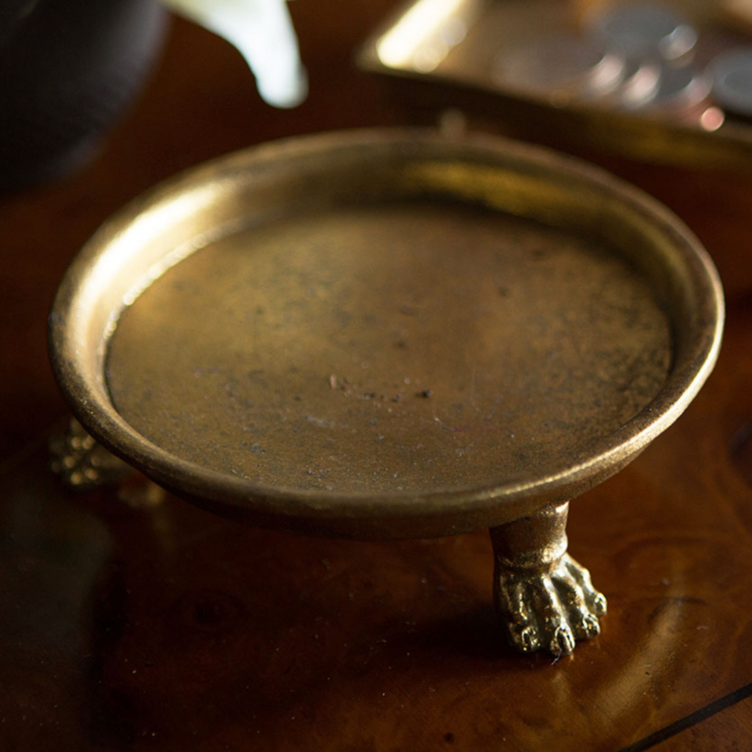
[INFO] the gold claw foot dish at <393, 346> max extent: 12 centimetres.
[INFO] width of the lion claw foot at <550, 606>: 2 centimetres.
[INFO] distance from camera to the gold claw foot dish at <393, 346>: 30 centimetres.
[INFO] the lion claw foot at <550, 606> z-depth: 27 centimetres.
